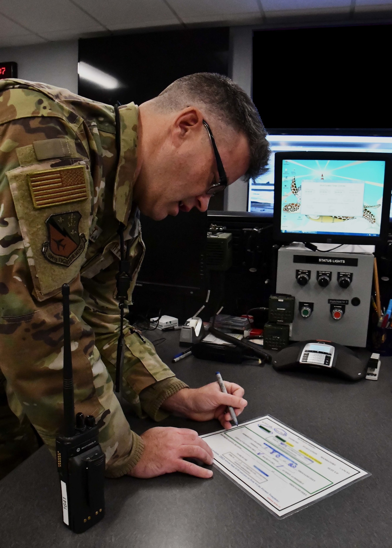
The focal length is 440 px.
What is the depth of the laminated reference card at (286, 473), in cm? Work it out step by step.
Edges: (203, 436), (369, 474)
True size ~ 32.0 cm
Size in pixels = sqrt((369 - 203)**2 + (474 - 436)**2) = 170 px
Depth = focal length * true size / size in pixels = 440 * 32.0 / 170 = 82.8 cm
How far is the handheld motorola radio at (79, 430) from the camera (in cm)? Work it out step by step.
Edges: (62, 287), (89, 527)
True size ~ 35.0 cm
Size in pixels = sqrt((89 - 62)**2 + (527 - 287)**2) = 242 px
Depth = focal length * true size / size in pixels = 440 * 35.0 / 242 = 63.6 cm
